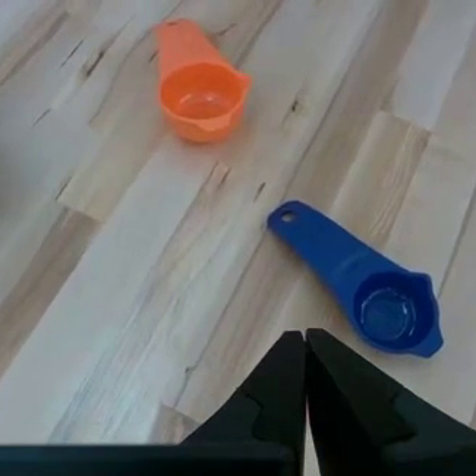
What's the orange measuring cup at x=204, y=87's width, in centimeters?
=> 6.4 centimeters, roughly.
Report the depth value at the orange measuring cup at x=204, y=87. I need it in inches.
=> The orange measuring cup at x=204, y=87 sits about 13.6 inches away.
